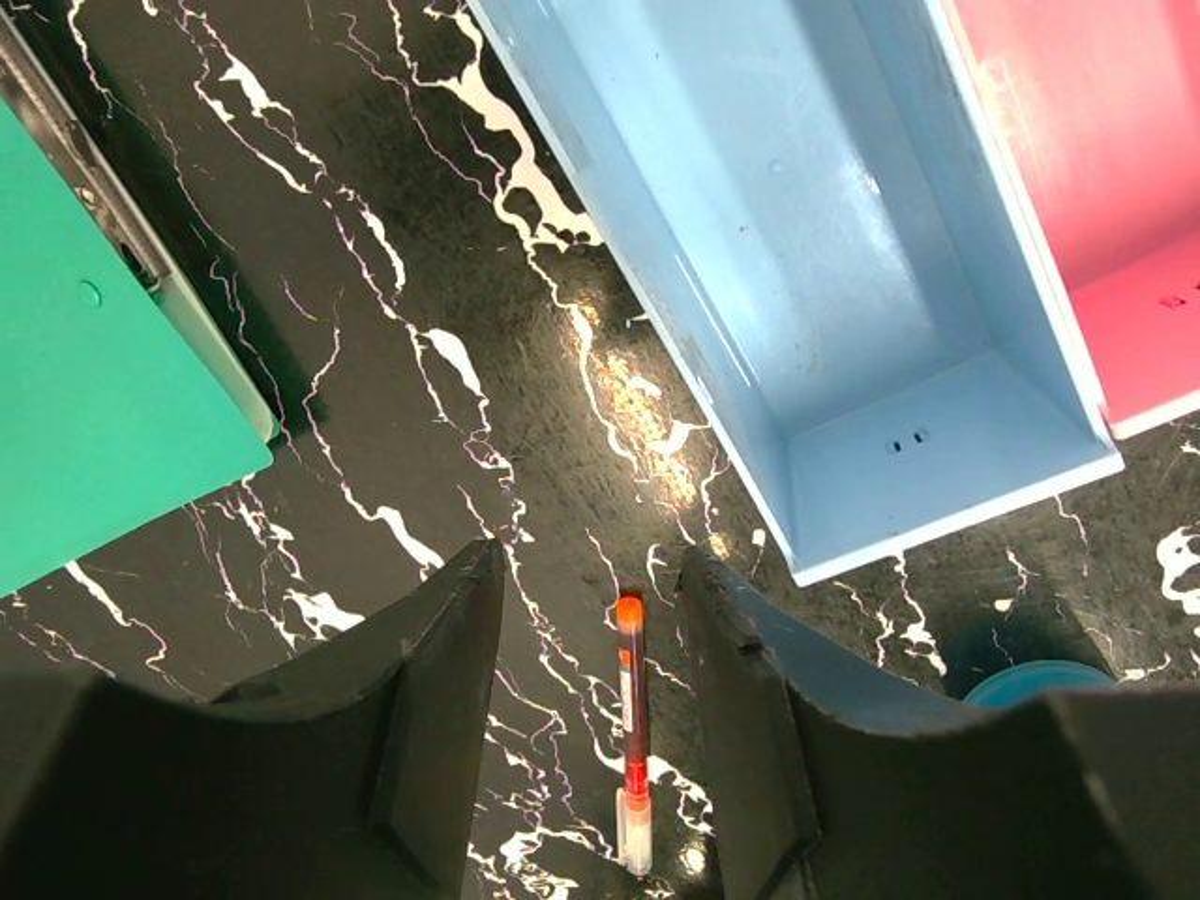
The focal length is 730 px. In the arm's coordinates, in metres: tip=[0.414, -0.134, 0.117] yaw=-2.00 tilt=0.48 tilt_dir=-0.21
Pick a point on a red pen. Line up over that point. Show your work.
Red pen: at (634, 848)
Spot straight below the gripper: (632, 395)
Gap right in the picture: about 0.007 m
Gap up in the picture: about -0.208 m
Picture right, in the arm's axes = (cos(yaw), sin(yaw)) = (cos(-2.00), sin(-2.00)) = (-0.416, -0.909)
Picture up, in the arm's axes = (-sin(yaw), cos(yaw)) = (0.909, -0.416)
Move = gap right * picture right + gap up * picture up = 0.007 * (-0.416, -0.909) + (-0.208) * (0.909, -0.416) = (-0.192, 0.080) m
Goal = tip + move = (0.414, -0.134) + (-0.192, 0.080) = (0.222, -0.054) m
Length of the move = sqrt((-0.192)^2 + 0.080^2) = 0.208 m
Lined up before the move (within 0.02 m)? 0.208 >= 0.02, so no
